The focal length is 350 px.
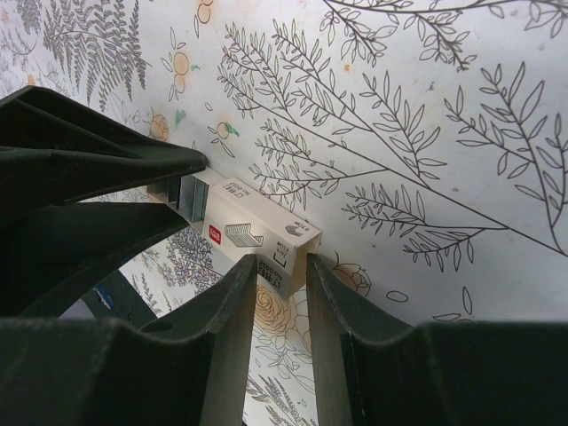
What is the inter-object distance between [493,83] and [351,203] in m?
0.06

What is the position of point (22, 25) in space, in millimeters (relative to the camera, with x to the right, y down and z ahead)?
(-229, -168, 302)

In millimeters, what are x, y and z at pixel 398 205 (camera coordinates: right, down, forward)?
(39, -4, 120)

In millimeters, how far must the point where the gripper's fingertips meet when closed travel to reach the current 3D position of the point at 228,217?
32

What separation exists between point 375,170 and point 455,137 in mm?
28

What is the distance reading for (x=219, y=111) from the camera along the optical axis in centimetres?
16.6

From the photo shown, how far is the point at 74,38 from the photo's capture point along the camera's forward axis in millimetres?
245

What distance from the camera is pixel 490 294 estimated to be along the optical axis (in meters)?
0.11

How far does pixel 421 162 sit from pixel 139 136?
0.423 ft

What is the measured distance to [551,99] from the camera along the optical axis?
86 mm

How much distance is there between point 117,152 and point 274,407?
165 millimetres

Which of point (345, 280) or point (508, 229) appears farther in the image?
point (345, 280)

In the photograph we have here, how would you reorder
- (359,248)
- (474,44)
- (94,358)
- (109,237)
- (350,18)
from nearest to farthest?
(94,358), (474,44), (350,18), (359,248), (109,237)

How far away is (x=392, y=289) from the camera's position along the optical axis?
13.0 centimetres

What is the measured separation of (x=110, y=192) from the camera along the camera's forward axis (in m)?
0.14

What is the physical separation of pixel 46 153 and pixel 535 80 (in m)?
0.14

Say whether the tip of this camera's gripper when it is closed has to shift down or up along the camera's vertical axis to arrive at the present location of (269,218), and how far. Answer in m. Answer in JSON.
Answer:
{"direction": "up", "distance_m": 0.018}

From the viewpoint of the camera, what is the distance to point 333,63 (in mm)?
121

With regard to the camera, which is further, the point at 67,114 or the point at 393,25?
the point at 67,114

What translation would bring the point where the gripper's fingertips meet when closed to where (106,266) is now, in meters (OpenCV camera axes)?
(-0.076, 0.003, 0.002)

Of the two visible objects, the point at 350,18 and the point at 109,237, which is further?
the point at 109,237

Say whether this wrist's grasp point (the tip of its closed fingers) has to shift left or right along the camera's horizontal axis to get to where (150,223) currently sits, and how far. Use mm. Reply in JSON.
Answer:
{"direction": "left", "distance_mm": 67}

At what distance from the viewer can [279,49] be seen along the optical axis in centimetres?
13.4

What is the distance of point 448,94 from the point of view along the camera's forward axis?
0.10 metres

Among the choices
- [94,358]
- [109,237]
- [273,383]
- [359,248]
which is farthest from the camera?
[273,383]

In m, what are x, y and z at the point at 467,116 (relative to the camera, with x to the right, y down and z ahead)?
(0.052, -0.029, 0.099)
